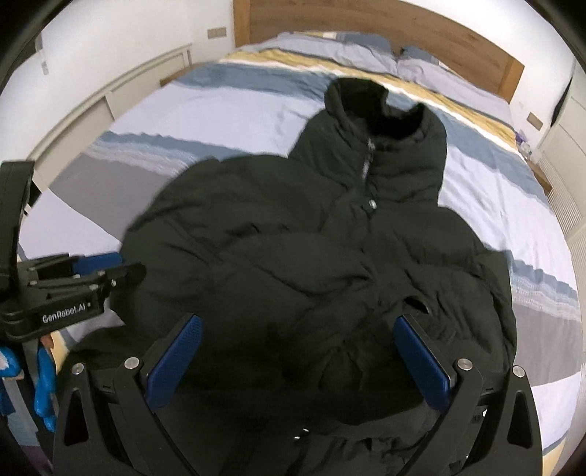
Looking at this photo, what's the depth of the point at (434, 181)? I need it in cm. Just the number. 30.9
Which is closer: the point at (285, 163), the point at (168, 306)? point at (168, 306)
Tell me how far it is between the point at (285, 163) and the point at (323, 286). I need it in cm. Just the number. 22.6
How far from the camera would you say the point at (112, 226) is? I need it in cm. Just the number. 29.4
Find which of the point at (287, 374) and the point at (323, 286) lies farther from the camera. point at (323, 286)
Estimate the distance between the camera and the point at (123, 247). I need it in cm. Just the number. 19.6
